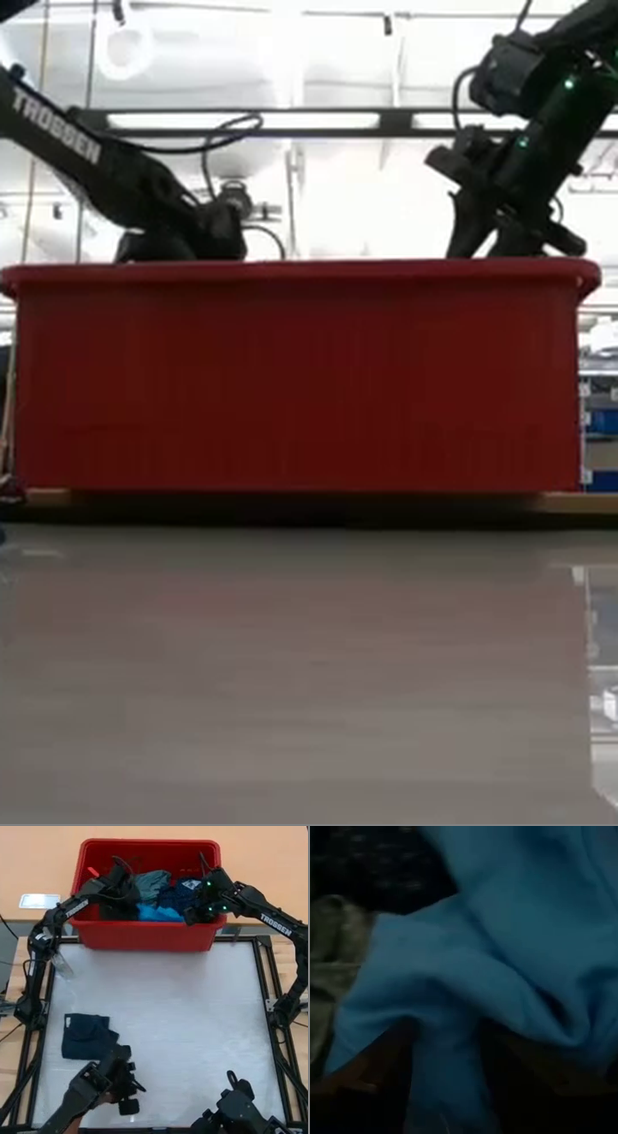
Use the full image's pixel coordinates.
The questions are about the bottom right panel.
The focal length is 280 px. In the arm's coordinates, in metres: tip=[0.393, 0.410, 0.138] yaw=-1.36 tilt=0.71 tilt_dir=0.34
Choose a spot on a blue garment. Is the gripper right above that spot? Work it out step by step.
Blue garment: at (520, 938)
Where the gripper would land: (453, 1031)
Error right in the picture ≈ 0.023 m
Error up in the picture ≈ 0.027 m
Picture right, in the arm's axes = (cos(yaw), sin(yaw)) = (cos(-1.36), sin(-1.36)) = (0.209, -0.978)
Picture up, in the arm's axes = (-sin(yaw), cos(yaw)) = (0.978, 0.209)
Move = error right × picture right + error up × picture up = 0.023 × (0.209, -0.978) + 0.027 × (0.978, 0.209) = (0.031, -0.017) m
New position = tip + move = (0.393, 0.410) + (0.031, -0.017) = (0.424, 0.393) m
Distance to move = √(0.031² + (-0.017)²) = 0.035 m
Lined up (within 0.02 m)? 0.035 ≥ 0.02, so no
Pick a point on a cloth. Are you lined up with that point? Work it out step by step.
Cloth: at (443, 1041)
Where the gripper would land: (453, 1031)
Error right in the picture ≈ -0.004 m
Error up in the picture ≈ -0.004 m
Picture right, in the arm's axes = (cos(yaw), sin(yaw)) = (cos(-1.36), sin(-1.36)) = (0.209, -0.978)
Picture up, in the arm's axes = (-sin(yaw), cos(yaw)) = (0.978, 0.209)
Move = error right × picture right + error up × picture up = -0.004 × (0.209, -0.978) + (-0.004) × (0.978, 0.209) = (-0.005, 0.003) m
New position = tip + move = (0.393, 0.410) + (-0.005, 0.003) = (0.388, 0.413) m
Distance to move = √((-0.005)² + 0.003²) = 0.006 m
Lined up (within 0.02 m)? 0.006 < 0.02, so yes
